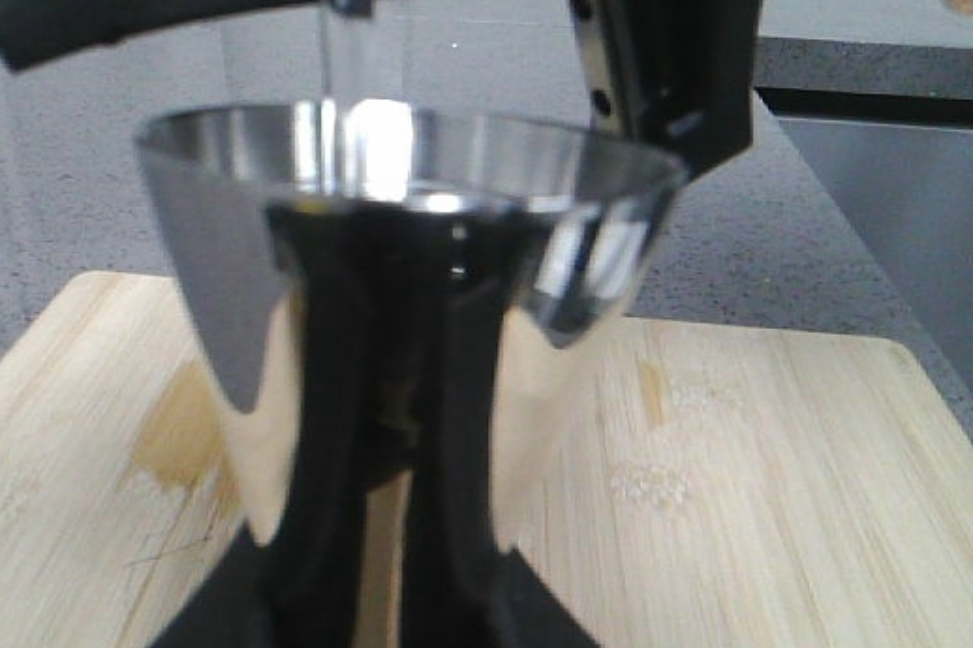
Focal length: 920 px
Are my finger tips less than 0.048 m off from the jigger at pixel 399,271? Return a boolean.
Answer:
False
